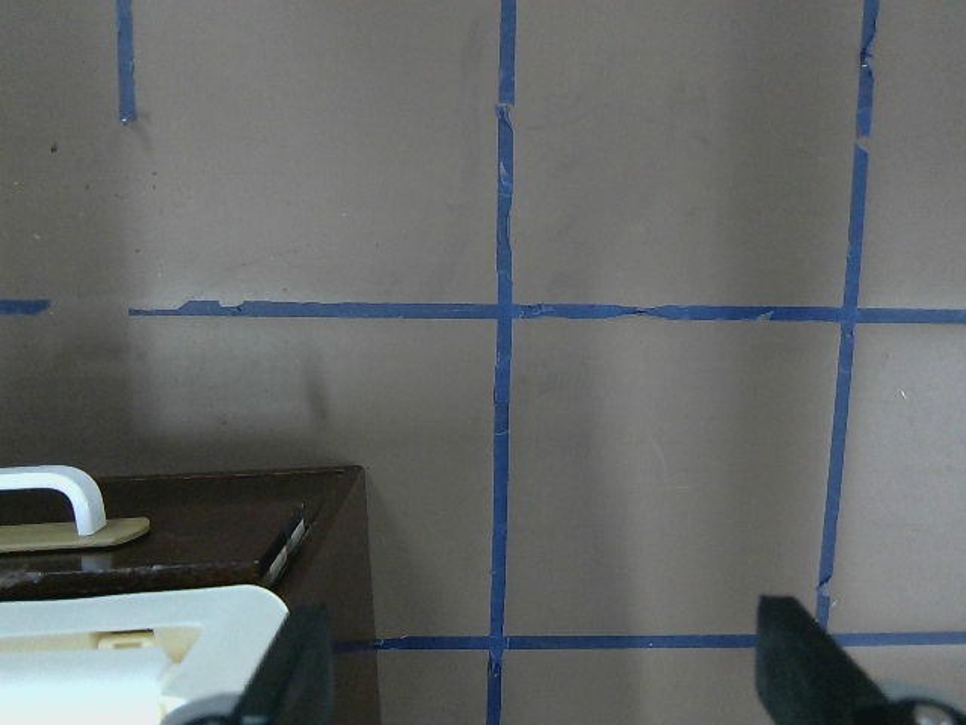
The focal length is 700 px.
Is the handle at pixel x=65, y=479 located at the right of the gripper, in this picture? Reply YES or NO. NO
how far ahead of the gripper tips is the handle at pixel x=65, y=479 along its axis 196 mm
